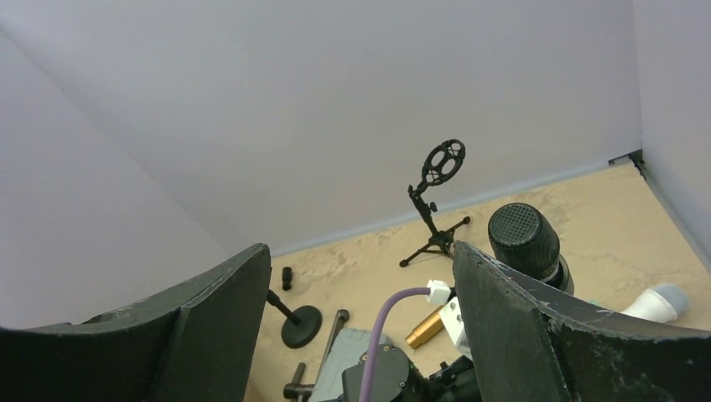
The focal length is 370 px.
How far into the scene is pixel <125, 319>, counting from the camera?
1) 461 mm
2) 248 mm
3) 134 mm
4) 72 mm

4

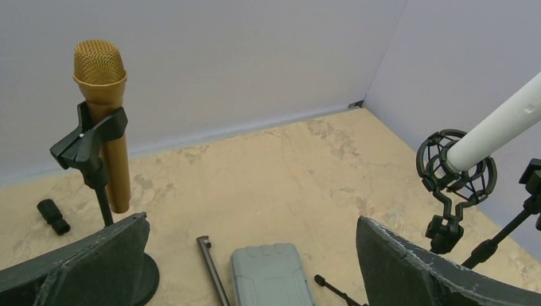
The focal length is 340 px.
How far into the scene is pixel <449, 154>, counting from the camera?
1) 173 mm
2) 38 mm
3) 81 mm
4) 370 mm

4

